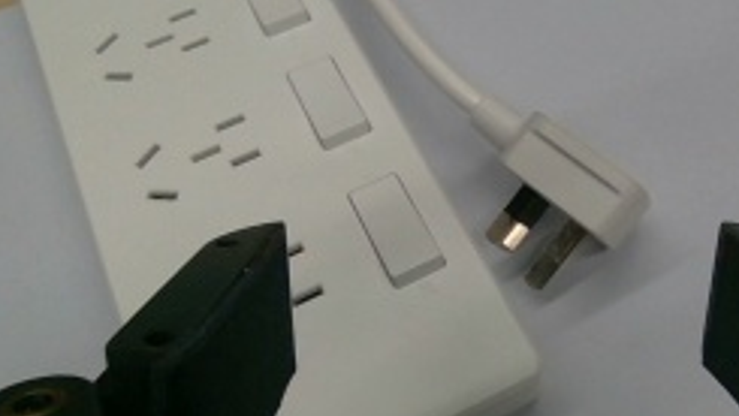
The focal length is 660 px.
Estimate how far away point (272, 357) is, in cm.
9.5
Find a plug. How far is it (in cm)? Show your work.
Location: (577, 182)
Edges: (498, 242), (578, 136)
Size in the image = √((578 - 498)² + (242 - 136)²) = 133 px
Physical size ≈ 3.5 cm
Depth = focal length × physical size / size in the image = 660 × 3.5 / 133 = 17.4 cm
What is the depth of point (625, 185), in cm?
15.5
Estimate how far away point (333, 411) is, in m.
0.148
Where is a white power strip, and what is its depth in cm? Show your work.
Location: (233, 131)
Edges: (102, 244), (395, 118)
Size in the image = √((395 - 102)² + (244 - 118)²) = 319 px
Physical size ≈ 8.3 cm
Depth = focal length × physical size / size in the image = 660 × 8.3 / 319 = 17.2 cm
